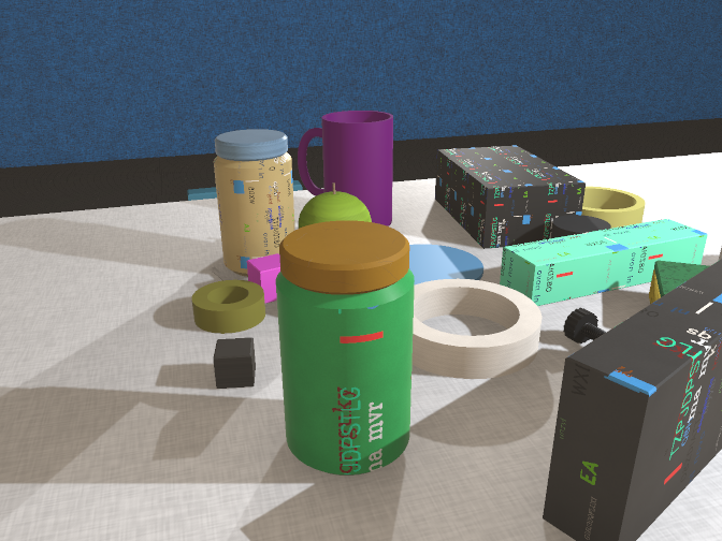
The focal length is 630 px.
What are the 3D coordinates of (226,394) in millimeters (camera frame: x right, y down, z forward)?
(-86, 79, 402)

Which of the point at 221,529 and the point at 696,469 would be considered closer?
the point at 221,529

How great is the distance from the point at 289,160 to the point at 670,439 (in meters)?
0.371

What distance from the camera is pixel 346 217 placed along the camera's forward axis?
562mm

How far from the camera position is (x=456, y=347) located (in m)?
0.410

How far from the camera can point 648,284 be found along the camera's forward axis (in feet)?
1.798

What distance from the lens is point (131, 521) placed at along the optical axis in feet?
1.003

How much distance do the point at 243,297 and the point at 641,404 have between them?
13.02 inches

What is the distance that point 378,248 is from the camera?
0.302 metres

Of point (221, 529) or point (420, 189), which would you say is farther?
point (420, 189)

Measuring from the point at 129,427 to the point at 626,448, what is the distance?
27.0 centimetres

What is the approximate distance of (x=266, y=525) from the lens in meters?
0.303

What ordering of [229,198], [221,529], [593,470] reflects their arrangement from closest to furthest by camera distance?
[593,470] → [221,529] → [229,198]

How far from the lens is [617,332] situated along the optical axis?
289 mm

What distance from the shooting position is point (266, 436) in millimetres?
364

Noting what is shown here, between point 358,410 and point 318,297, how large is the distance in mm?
62

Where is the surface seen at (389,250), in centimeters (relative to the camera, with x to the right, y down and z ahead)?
(1.3, -0.9, 29.9)
